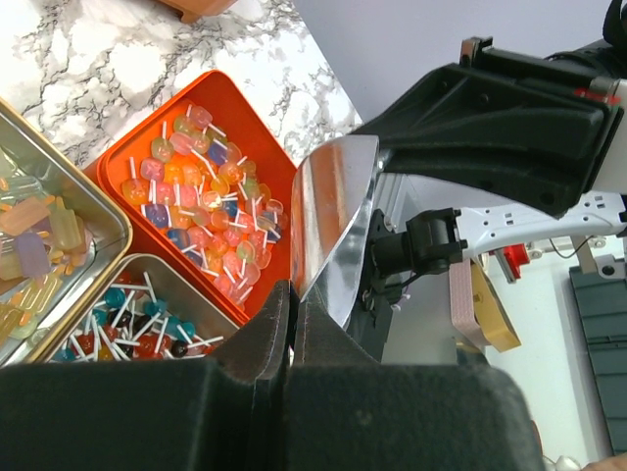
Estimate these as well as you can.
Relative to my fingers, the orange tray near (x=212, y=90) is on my left.
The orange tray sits 378 mm from the camera.
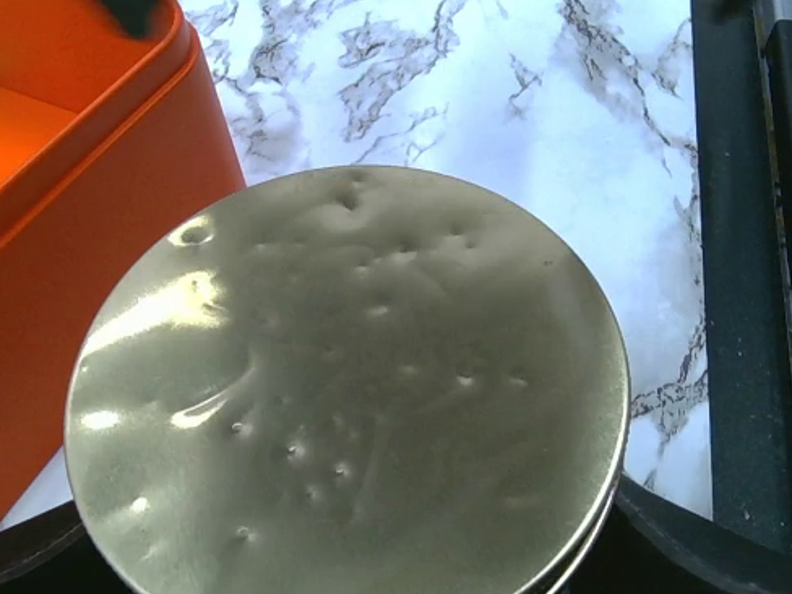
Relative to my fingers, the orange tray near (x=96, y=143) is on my left.
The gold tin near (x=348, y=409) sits 86 mm from the camera.
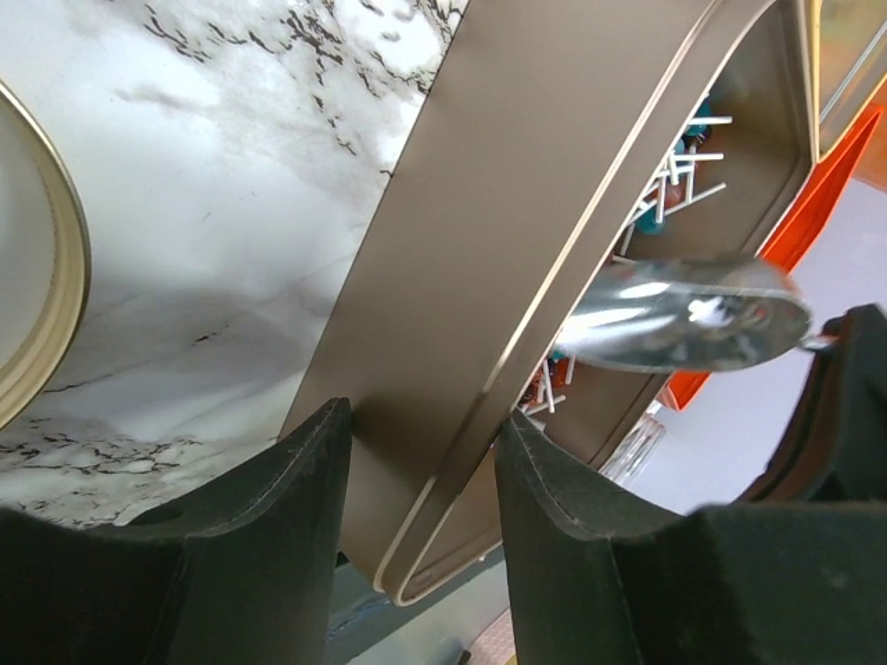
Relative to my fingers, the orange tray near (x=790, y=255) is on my right.
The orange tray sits 437 mm from the camera.
